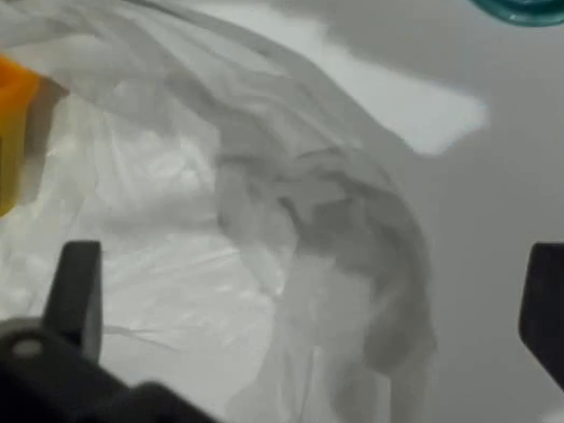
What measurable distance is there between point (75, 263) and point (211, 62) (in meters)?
0.118

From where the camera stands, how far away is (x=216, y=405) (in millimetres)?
349

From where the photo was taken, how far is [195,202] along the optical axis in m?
0.307

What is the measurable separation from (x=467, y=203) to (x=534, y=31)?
2.73 inches

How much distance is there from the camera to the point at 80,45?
0.767 feet

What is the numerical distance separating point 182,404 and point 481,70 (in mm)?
228

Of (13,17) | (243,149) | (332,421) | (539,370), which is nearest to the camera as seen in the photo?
(13,17)

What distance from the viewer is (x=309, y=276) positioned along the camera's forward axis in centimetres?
31.0

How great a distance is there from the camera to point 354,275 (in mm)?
286

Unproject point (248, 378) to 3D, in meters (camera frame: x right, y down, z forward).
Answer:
(-0.015, 0.071, 0.345)

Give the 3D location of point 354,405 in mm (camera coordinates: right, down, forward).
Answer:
(24, 68, 291)

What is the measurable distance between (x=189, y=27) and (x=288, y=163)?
65 mm

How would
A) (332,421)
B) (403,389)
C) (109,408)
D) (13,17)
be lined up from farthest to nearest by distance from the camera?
(332,421) > (403,389) > (13,17) > (109,408)

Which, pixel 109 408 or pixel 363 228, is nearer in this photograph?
pixel 109 408

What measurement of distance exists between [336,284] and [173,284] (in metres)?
0.070

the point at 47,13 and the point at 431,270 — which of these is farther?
the point at 431,270

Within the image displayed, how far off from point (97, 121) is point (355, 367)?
0.422 feet

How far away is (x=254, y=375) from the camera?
1.129 ft

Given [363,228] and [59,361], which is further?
[363,228]

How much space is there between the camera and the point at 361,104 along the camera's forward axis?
0.298 meters

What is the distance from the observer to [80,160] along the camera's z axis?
0.971ft

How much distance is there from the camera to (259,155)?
0.253 meters

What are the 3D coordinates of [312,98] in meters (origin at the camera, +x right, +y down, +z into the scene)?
(0.010, -0.040, 0.284)
